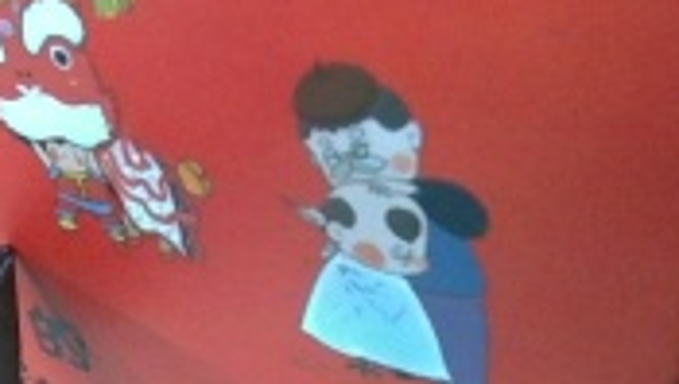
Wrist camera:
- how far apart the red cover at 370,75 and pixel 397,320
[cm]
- 2.3 cm
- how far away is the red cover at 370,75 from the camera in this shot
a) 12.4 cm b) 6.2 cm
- b) 6.2 cm
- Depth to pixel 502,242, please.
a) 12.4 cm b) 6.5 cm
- b) 6.5 cm
